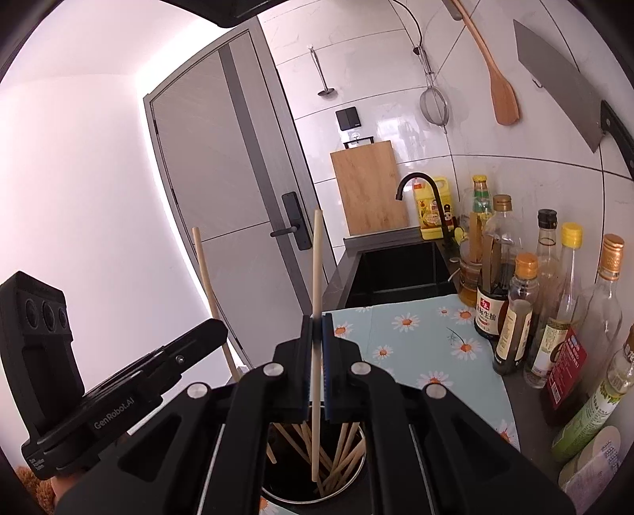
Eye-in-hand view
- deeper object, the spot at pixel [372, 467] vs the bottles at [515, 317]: bottles at [515, 317]
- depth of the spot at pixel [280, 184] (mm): 1075
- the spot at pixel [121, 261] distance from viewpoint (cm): 101.6
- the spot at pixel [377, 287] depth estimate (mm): 1006
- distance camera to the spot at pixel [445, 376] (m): 0.329
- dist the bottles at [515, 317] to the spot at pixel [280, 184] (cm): 103.3
